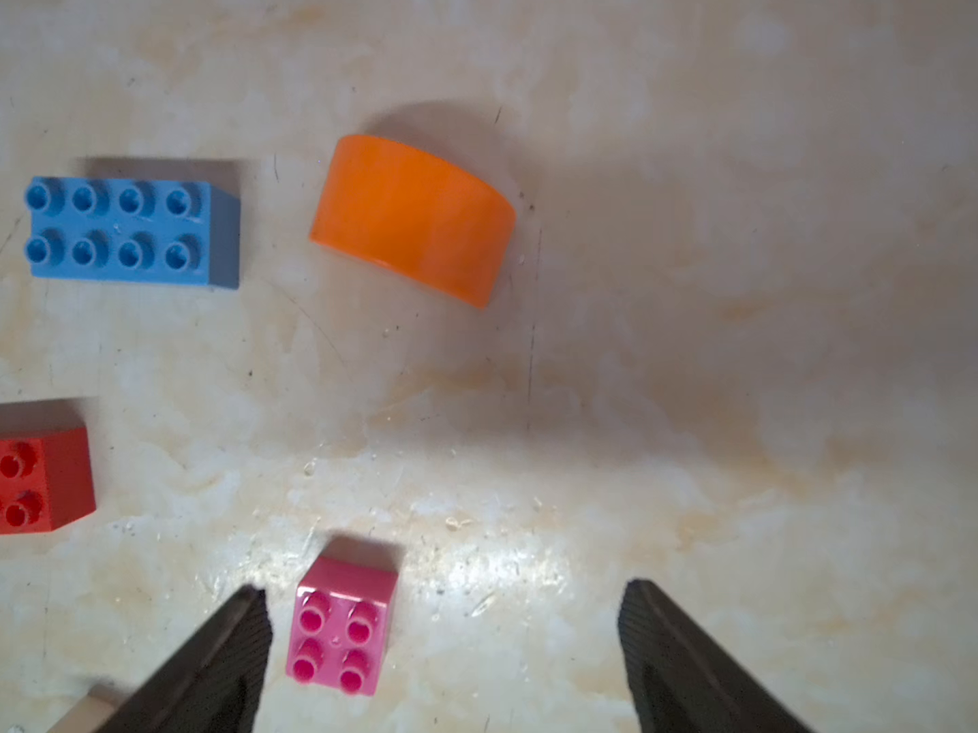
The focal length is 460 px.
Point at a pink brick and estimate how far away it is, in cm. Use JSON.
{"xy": [346, 594], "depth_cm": 16.0}
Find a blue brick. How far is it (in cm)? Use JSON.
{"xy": [110, 227], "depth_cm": 16.1}
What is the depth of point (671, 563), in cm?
17.0
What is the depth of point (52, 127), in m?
0.18
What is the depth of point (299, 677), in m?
0.16
